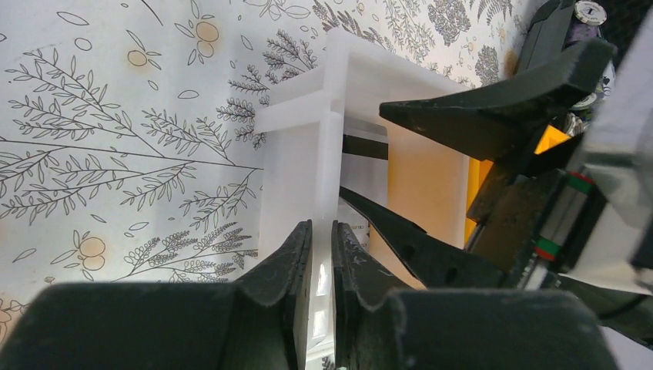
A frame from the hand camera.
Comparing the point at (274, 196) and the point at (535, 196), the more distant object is the point at (274, 196).
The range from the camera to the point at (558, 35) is 0.39 m.
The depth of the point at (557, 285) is 0.11 m.
